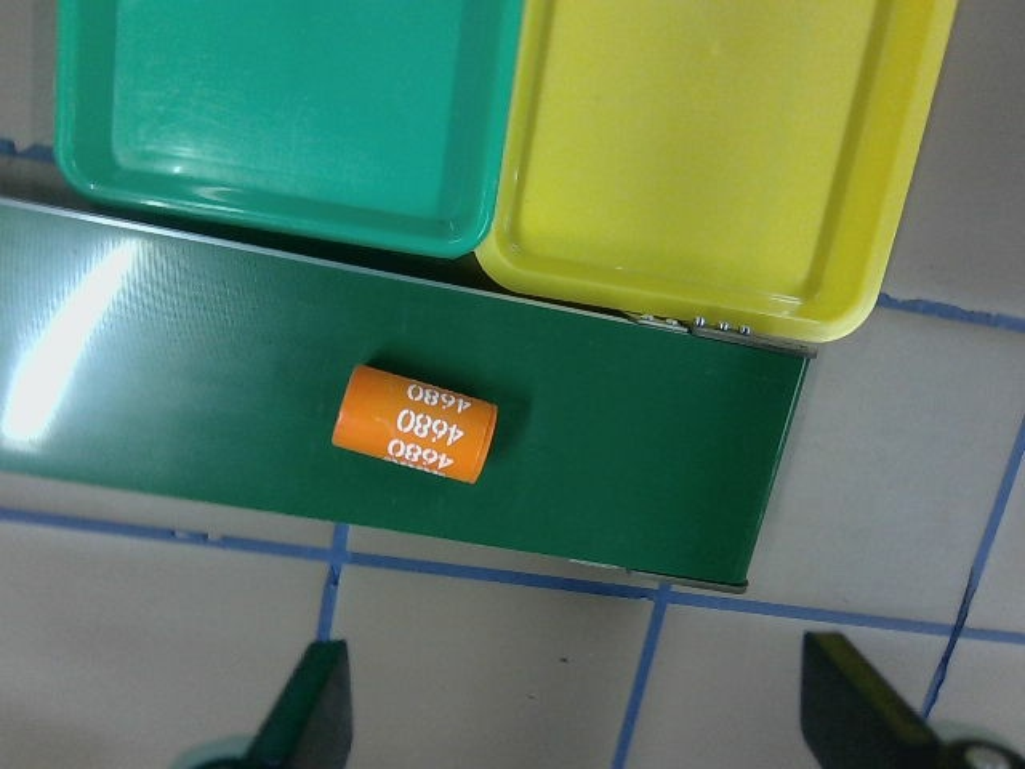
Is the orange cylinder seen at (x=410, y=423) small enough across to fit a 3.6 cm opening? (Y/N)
N.
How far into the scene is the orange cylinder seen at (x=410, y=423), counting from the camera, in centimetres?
40.1 cm.
